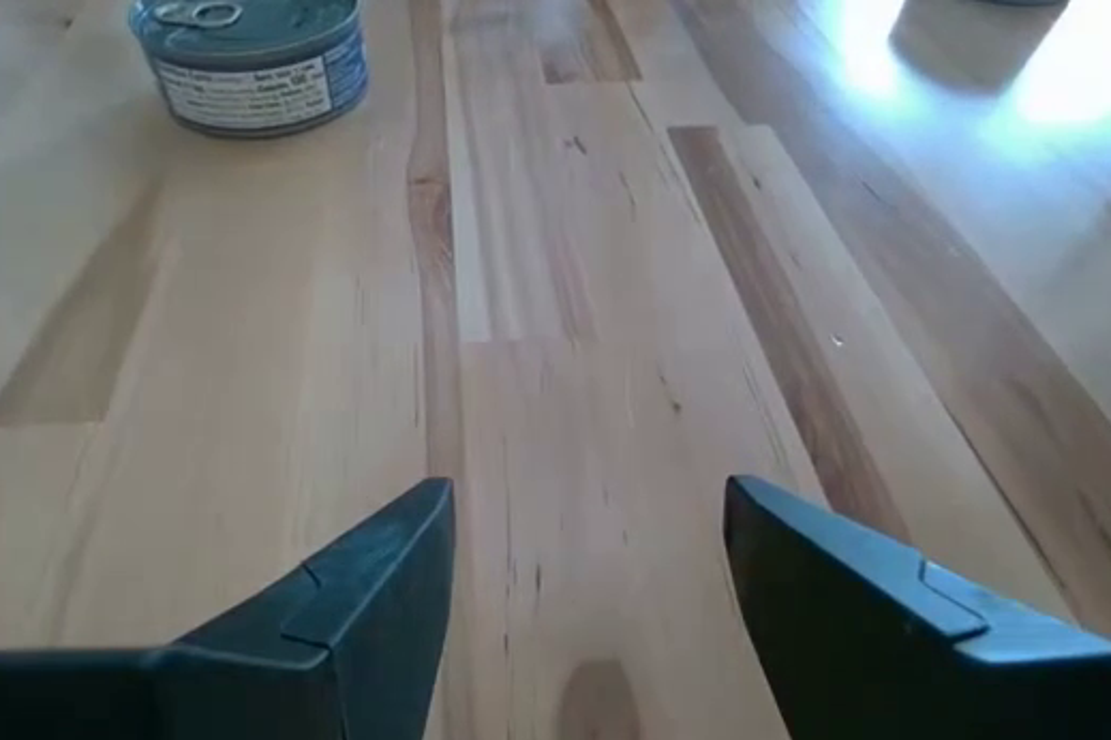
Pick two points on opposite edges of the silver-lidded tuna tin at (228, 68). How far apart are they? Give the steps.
Actual size: about 7.8 cm
Edges: (153, 68), (367, 68)
Apparent size = 367 - 153 = 214 px
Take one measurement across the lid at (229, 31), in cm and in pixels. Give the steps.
Actual size: about 7.6 cm
Edges: (133, 31), (341, 31)
Apparent size = 341 - 133 = 208 px
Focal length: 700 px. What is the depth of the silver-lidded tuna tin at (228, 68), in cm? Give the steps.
Depth = focal length * actual size / apparent size = 700 * 7.8 / 214 = 25.5 cm
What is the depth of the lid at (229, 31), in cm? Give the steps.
Depth = focal length * actual size / apparent size = 700 * 7.6 / 208 = 25.6 cm
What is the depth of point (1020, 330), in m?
0.212
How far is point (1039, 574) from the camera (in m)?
0.160
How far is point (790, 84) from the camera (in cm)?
30.8
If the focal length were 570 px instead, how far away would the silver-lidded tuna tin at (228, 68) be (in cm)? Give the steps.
Depth = focal length * actual size / apparent size = 570 * 7.8 / 214 = 20.8 cm
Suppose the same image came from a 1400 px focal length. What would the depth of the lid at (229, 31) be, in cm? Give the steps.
Depth = focal length * actual size / apparent size = 1400 * 7.6 / 208 = 51.2 cm
